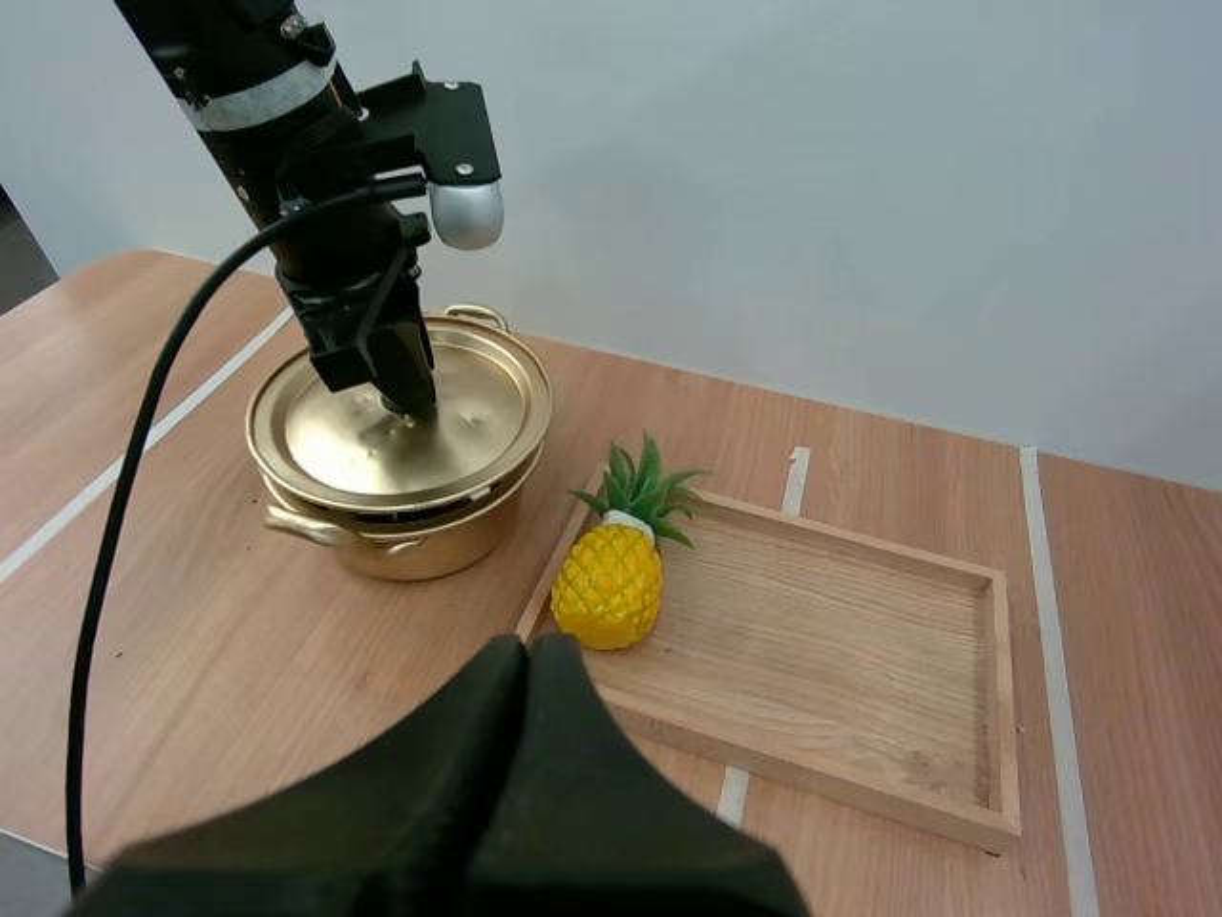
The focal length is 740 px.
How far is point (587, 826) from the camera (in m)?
0.06
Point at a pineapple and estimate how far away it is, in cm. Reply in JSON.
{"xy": [608, 583], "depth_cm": 37.4}
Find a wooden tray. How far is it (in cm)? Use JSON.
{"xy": [829, 660], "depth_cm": 41.2}
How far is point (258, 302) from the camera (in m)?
0.65
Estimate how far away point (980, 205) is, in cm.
44.9
